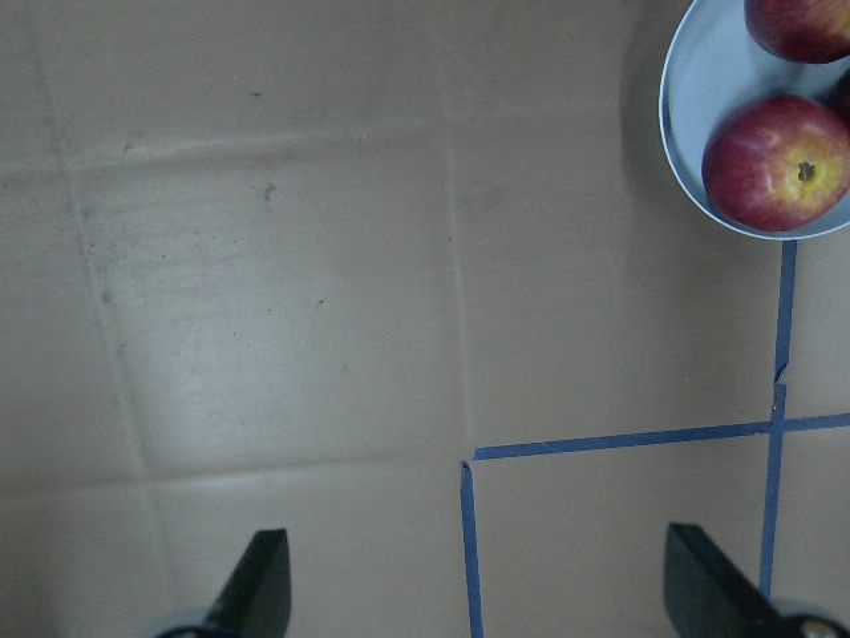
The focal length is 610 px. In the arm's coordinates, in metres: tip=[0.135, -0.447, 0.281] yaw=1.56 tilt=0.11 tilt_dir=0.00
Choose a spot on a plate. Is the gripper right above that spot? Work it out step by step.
Plate: at (719, 69)
Where the gripper would land: (445, 318)
Offset right in the image ≈ 0.175 m
Offset up in the image ≈ 0.163 m
Image right, in the arm's axes = (cos(yaw), sin(yaw)) = (cos(1.56), sin(1.56)) = (0.011, 1.000)
Image up, in the arm's axes = (-sin(yaw), cos(yaw)) = (-1.000, 0.011)
Move = offset right × image right + offset up × image up = 0.175 × (0.011, 1.000) + 0.163 × (-1.000, 0.011) = (-0.161, 0.177) m
New position = tip + move = (0.135, -0.447) + (-0.161, 0.177) = (-0.026, -0.270) m
Distance to move = √((-0.161)² + 0.177²) = 0.239 m
Lined up (within 0.02 m)? 0.239 ≥ 0.02, so no
